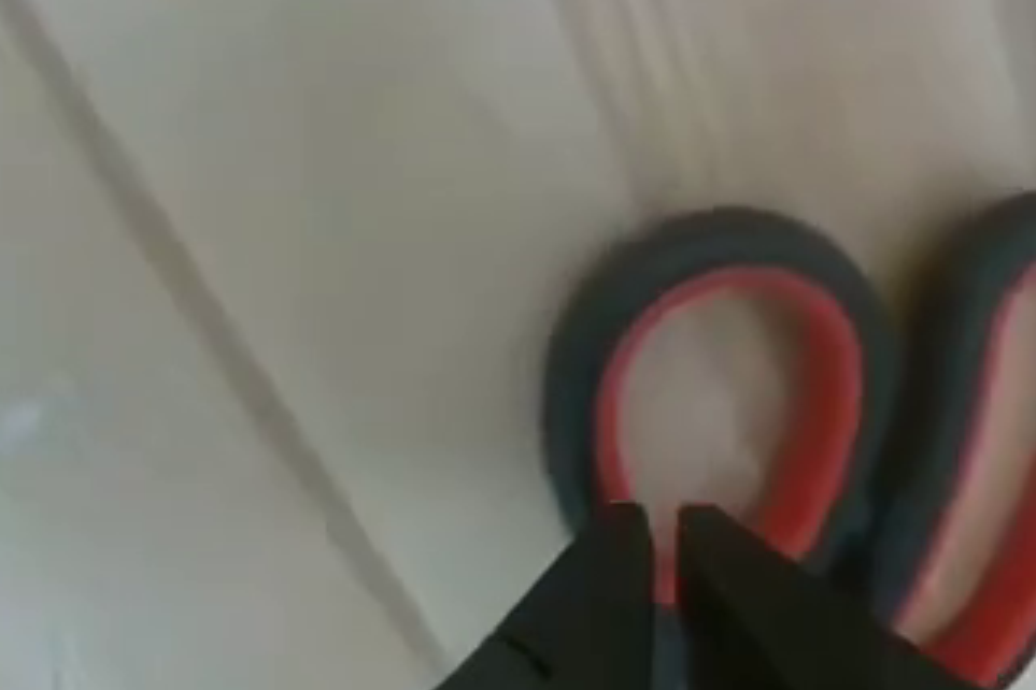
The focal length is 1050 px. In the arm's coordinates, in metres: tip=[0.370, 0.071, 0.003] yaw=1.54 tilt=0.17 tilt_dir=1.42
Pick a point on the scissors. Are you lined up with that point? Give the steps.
Scissors: at (850, 514)
Where the gripper would land: (643, 491)
Error right in the image ~ 0.024 m
Error up in the image ~ -0.004 m
Image right, in the arm's axes = (cos(yaw), sin(yaw)) = (cos(1.54), sin(1.54)) = (0.031, 1.000)
Image up, in the arm's axes = (-sin(yaw), cos(yaw)) = (-1.000, 0.031)
Move = error right * image right + error up * image up = 0.024 * (0.031, 1.000) + (-0.004) * (-1.000, 0.031) = (0.005, 0.024) m
Goal = tip + move = (0.370, 0.071) + (0.005, 0.024) = (0.375, 0.095) m
Length of the move = sqrt(0.005**2 + 0.024**2) = 0.025 m
Lined up (within 0.02 m)? 0.025 >= 0.02, so no
